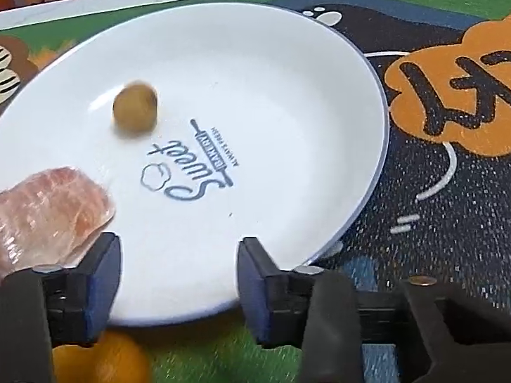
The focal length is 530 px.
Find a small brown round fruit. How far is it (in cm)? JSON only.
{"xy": [136, 105], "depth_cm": 29.1}
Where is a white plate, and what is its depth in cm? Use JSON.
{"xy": [268, 143], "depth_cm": 27.0}
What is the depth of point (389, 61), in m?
0.303
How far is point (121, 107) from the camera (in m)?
0.293
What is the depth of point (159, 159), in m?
0.283
